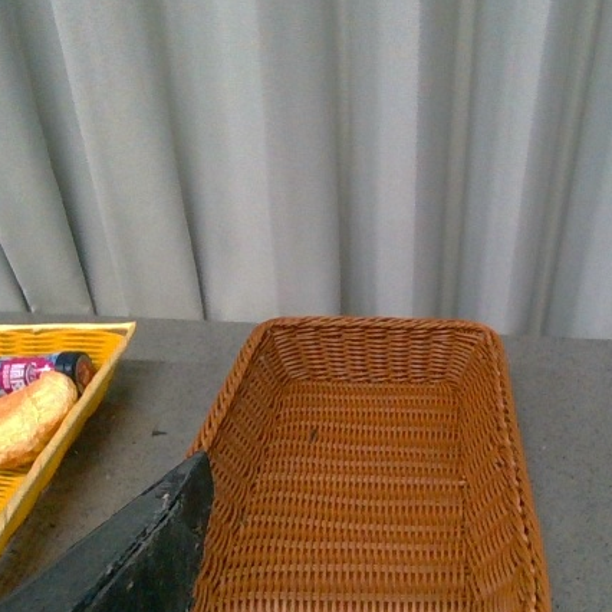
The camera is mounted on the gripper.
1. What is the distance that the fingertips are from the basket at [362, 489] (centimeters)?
approx. 37 cm
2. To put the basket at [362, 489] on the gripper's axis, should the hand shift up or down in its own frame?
down
